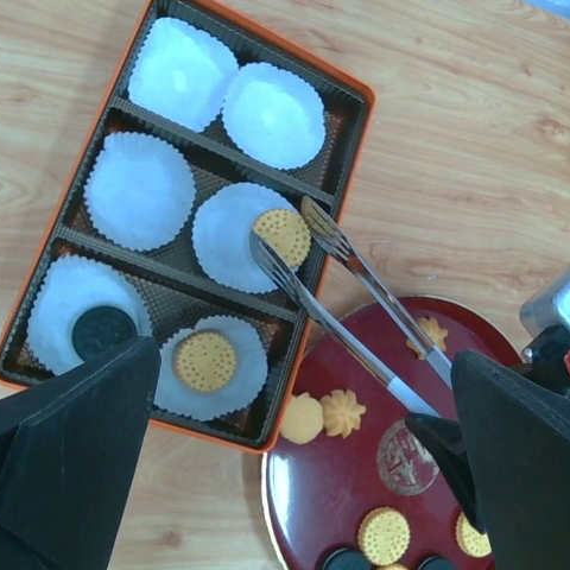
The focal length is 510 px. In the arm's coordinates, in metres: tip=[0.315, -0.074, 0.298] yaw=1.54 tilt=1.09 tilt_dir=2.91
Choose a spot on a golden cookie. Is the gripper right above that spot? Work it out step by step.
Golden cookie: at (206, 355)
Spot straight below the gripper: (176, 368)
Gap right in the image ≈ 0.022 m
Gap up in the image ≈ 0.011 m
Image right, in the arm's axes = (cos(yaw), sin(yaw)) = (cos(1.54), sin(1.54)) = (0.031, 1.000)
Image up, in the arm's axes = (-sin(yaw), cos(yaw)) = (-1.000, 0.031)
Move = gap right * image right + gap up * image up = 0.022 * (0.031, 1.000) + 0.011 * (-1.000, 0.031) = (-0.010, 0.022) m
Target = tip + move = (0.315, -0.074) + (-0.010, 0.022) = (0.305, -0.052) m
Distance to move = sqrt((-0.010)^2 + 0.022^2) = 0.024 m
Lined up (within 0.02 m)? 0.024 >= 0.02, so no
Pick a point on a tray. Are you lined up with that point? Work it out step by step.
Tray: at (185, 297)
Spot straight below the gripper: (176, 368)
Gap right in the image ≈ 0.003 m
Gap up in the image ≈ 0.056 m
Image right, in the arm's axes = (cos(yaw), sin(yaw)) = (cos(1.54), sin(1.54)) = (0.031, 1.000)
Image up, in the arm's axes = (-sin(yaw), cos(yaw)) = (-1.000, 0.031)
Move = gap right * image right + gap up * image up = 0.003 * (0.031, 1.000) + 0.056 * (-1.000, 0.031) = (-0.056, 0.005) m
Target = tip + move = (0.315, -0.074) + (-0.056, 0.005) = (0.259, -0.069) m
Distance to move = sqrt((-0.056)^2 + 0.005^2) = 0.056 m
Lined up (within 0.02 m)? 0.056 >= 0.02, so no
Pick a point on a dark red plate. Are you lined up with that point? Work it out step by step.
Dark red plate: at (335, 477)
Spot straight below the gripper: (176, 368)
Gap right in the image ≈ 0.144 m
Gap up in the image ≈ -0.090 m
Image right, in the arm's axes = (cos(yaw), sin(yaw)) = (cos(1.54), sin(1.54)) = (0.031, 1.000)
Image up, in the arm's axes = (-sin(yaw), cos(yaw)) = (-1.000, 0.031)
Move = gap right * image right + gap up * image up = 0.144 * (0.031, 1.000) + (-0.090) * (-1.000, 0.031) = (0.094, 0.141) m
Target = tip + move = (0.315, -0.074) + (0.094, 0.141) = (0.409, 0.067) m
Distance to move = sqrt(0.094^2 + 0.141^2) = 0.169 m
Lined up (within 0.02 m)? 0.169 >= 0.02, so no
